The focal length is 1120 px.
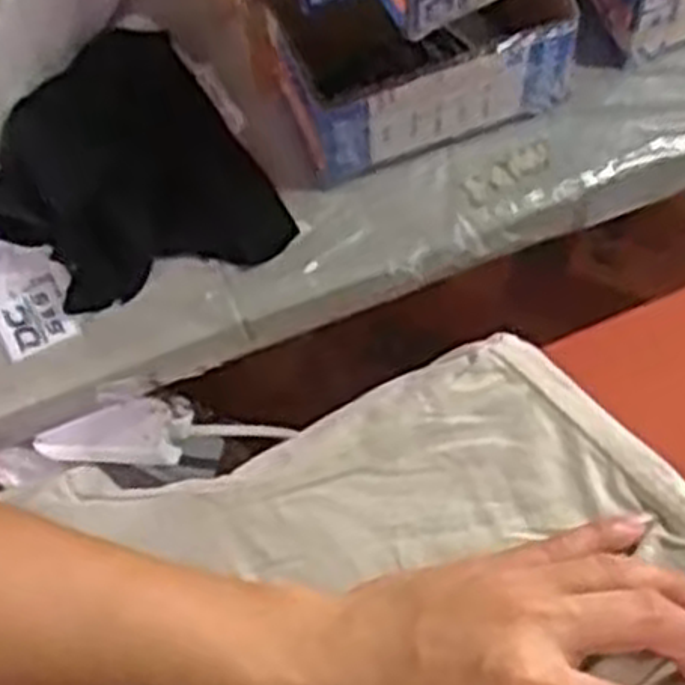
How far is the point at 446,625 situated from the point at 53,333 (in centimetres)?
33.5

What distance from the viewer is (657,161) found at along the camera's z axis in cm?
67.5

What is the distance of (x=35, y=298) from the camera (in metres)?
0.65

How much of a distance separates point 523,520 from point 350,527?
0.231ft

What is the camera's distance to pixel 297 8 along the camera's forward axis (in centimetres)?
62.7

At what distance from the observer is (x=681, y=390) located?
468 millimetres

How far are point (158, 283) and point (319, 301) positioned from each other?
0.295ft

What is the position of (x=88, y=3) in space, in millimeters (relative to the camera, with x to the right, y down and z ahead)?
(-146, -195, 691)

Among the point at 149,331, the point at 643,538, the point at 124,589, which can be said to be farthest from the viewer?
the point at 149,331

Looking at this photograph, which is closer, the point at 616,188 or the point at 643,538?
the point at 643,538

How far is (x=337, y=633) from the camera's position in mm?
387

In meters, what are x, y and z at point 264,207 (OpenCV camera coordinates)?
(-0.044, -0.076, 0.653)

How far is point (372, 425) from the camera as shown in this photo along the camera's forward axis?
464 millimetres

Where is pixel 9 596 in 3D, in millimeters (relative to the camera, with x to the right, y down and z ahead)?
(-104, 80, 356)

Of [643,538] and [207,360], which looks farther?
[207,360]

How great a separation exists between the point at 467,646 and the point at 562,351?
15.4 cm

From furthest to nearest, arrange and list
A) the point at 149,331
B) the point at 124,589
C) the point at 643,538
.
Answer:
the point at 149,331 → the point at 643,538 → the point at 124,589

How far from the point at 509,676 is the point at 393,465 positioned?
0.389 feet

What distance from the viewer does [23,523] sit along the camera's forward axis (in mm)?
376

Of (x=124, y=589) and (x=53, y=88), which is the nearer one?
(x=124, y=589)

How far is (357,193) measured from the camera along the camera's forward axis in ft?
2.20

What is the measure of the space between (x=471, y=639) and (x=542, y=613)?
0.088ft

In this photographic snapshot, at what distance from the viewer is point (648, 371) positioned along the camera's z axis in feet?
1.55
